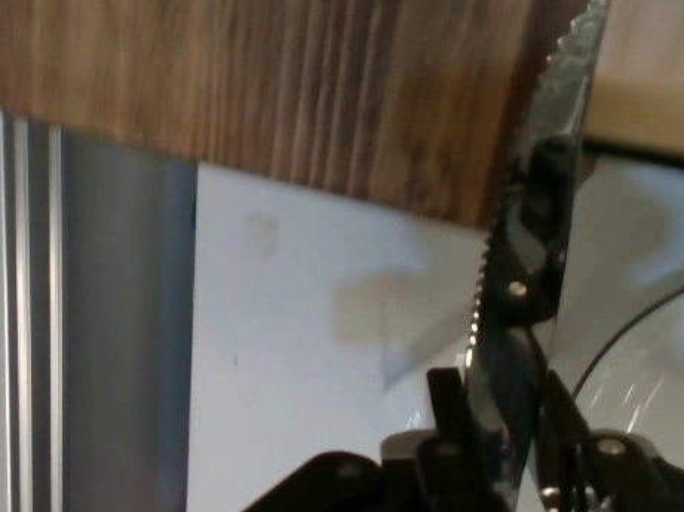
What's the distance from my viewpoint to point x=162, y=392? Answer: Around 849 millimeters
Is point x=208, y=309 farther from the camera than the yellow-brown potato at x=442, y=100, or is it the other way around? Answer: Can't see any yellow-brown potato
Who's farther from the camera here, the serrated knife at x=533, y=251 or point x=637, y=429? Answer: Point x=637, y=429
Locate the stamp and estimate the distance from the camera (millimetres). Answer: No stamp in view
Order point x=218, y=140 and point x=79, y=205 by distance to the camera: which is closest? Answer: Point x=218, y=140
